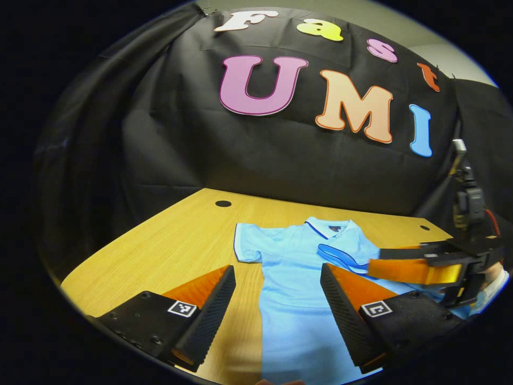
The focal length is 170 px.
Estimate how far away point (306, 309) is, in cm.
18.4
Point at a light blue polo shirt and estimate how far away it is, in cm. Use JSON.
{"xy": [281, 244], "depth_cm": 34.6}
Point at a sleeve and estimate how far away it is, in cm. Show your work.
Location: (257, 241)
Edge pixels: (233, 241), (279, 246)
Size in pixels = √((279 − 233)² + (246 − 241)²) = 46 px
Actual size ≈ 9.5 cm
Distance = focal length × actual size / size in pixels = 170 × 9.5 / 46 = 35.1 cm
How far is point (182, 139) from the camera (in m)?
0.538
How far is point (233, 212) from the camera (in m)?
0.469
